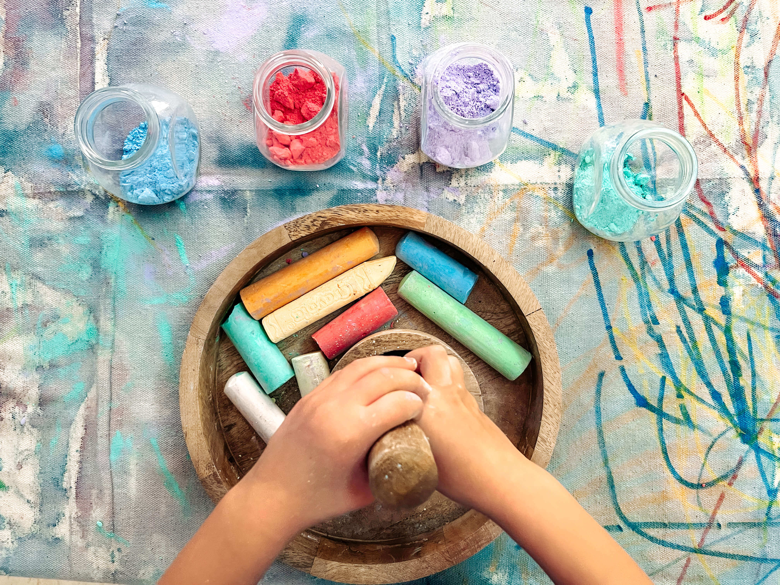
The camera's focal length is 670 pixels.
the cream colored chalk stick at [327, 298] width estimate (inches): 0.8
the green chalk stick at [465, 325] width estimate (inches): 0.8
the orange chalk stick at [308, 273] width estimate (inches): 0.8
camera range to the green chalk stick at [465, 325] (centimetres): 45.5
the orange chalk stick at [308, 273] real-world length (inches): 4.0
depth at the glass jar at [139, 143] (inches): 18.5
